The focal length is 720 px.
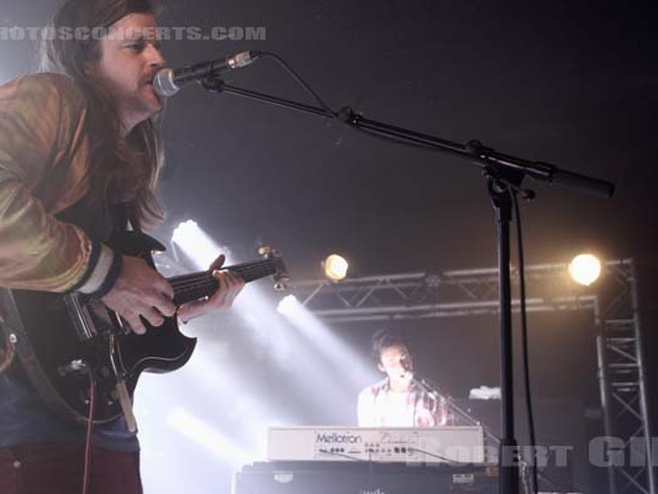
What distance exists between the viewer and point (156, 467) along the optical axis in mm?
8811

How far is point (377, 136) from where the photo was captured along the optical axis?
2137 mm

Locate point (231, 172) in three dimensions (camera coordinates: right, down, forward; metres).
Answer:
(-1.09, -0.84, 8.06)

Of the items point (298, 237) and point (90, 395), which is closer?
point (90, 395)

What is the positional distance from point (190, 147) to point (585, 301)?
4567 mm

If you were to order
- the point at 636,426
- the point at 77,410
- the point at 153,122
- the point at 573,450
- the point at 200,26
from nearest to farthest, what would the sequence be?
the point at 77,410 < the point at 153,122 < the point at 200,26 < the point at 573,450 < the point at 636,426

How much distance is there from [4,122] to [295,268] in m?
7.87

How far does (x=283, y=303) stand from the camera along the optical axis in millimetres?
8828

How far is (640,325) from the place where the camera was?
715cm

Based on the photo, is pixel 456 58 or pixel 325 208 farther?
pixel 325 208

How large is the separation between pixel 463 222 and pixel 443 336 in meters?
1.40

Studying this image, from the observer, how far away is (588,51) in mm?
5898

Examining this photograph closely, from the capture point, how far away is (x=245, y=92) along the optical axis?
2152 mm

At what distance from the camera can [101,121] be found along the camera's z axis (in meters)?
1.79

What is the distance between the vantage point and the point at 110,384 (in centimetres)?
165

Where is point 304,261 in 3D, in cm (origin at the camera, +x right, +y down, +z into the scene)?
(-32, 18, 938)

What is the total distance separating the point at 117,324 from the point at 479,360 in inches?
288

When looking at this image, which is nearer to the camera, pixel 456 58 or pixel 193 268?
pixel 456 58

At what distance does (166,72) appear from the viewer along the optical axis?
1989mm

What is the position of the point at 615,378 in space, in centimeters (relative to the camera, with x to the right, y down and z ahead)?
(316, 145, 803)

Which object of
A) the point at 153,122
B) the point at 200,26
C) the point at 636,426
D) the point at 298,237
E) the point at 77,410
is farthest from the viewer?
the point at 298,237

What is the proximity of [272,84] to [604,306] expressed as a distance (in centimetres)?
412

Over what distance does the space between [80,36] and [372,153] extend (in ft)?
19.1
